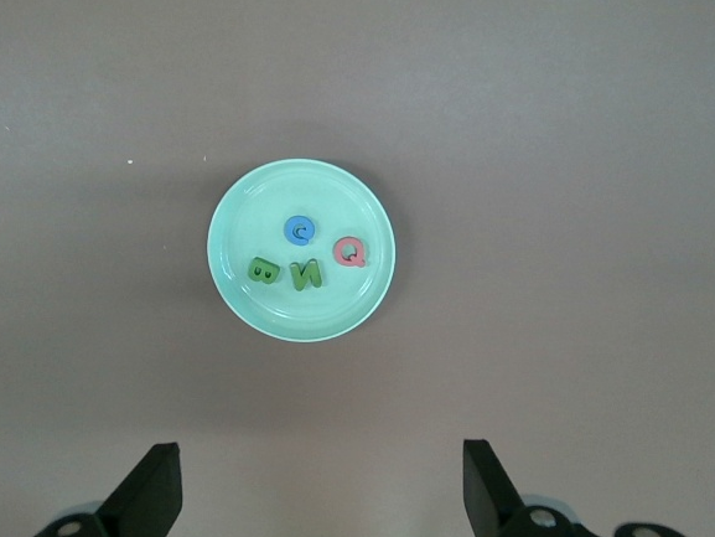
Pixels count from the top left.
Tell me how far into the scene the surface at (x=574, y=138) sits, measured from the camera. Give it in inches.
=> 19.3
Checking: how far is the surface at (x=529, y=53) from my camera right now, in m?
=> 0.471
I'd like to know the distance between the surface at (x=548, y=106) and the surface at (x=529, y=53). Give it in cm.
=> 5.4
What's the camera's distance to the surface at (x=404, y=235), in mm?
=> 523
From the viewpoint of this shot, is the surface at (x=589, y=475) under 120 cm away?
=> Yes.
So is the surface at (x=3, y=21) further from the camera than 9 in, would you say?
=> Yes.
